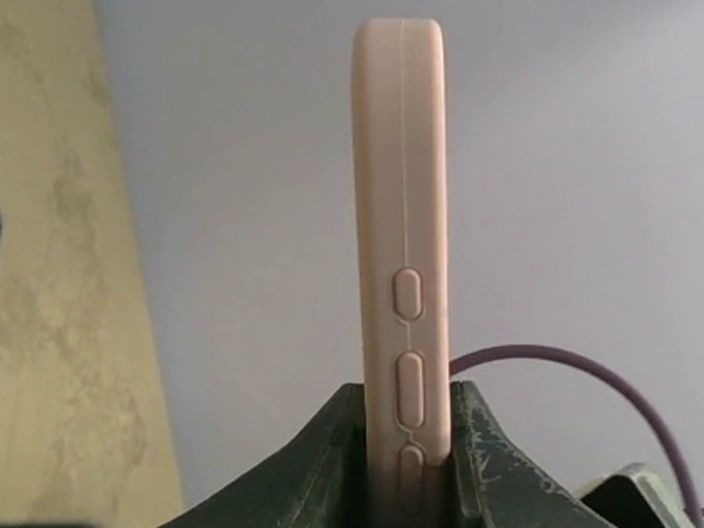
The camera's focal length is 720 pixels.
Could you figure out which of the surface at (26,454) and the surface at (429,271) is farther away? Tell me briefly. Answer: The farther one is the surface at (26,454).
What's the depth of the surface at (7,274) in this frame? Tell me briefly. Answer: It's 535 millimeters away.
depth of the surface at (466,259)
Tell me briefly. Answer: 823 millimeters from the camera.
